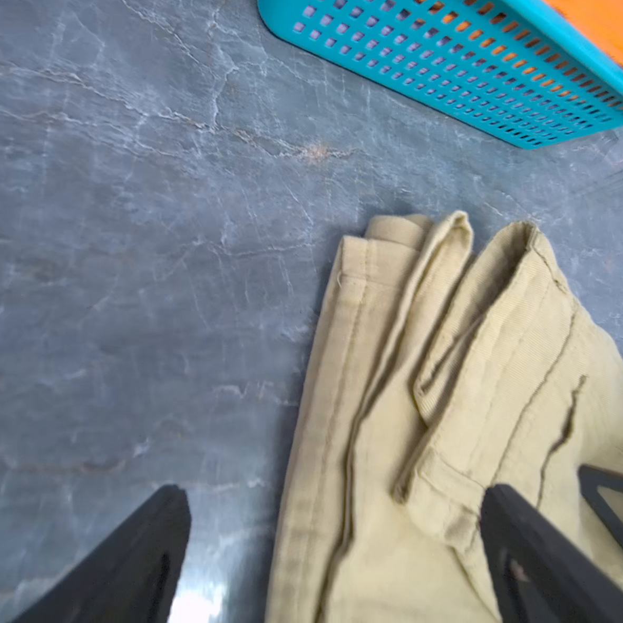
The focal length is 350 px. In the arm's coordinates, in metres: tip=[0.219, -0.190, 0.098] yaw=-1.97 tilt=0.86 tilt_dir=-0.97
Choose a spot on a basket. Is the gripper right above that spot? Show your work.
Basket: at (484, 55)
Where the gripper would land: (228, 453)
Error right in the picture ≈ 0.128 m
Error up in the picture ≈ 0.217 m
Picture right, in the arm's axes = (cos(yaw), sin(yaw)) = (cos(-1.97), sin(-1.97)) = (-0.389, -0.921)
Picture up, in the arm's axes = (-sin(yaw), cos(yaw)) = (0.921, -0.389)
Move = error right × picture right + error up × picture up = 0.128 × (-0.389, -0.921) + 0.217 × (0.921, -0.389) = (0.150, -0.202) m
Target = tip + move = (0.219, -0.190) + (0.150, -0.202) = (0.369, -0.392) m
Length of the move = √(0.150² + (-0.202)²) = 0.252 m
Lined up (within 0.02 m)? 0.252 ≥ 0.02, so no
